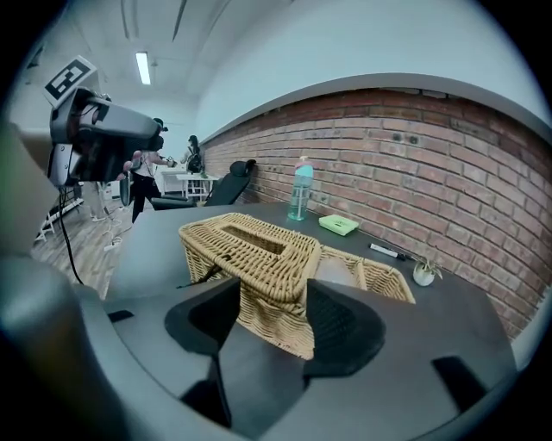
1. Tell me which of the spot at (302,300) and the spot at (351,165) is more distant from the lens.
The spot at (351,165)
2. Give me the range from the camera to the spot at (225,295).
About 0.072 m
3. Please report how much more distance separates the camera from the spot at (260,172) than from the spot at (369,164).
About 0.598 m
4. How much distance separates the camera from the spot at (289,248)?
About 0.167 m
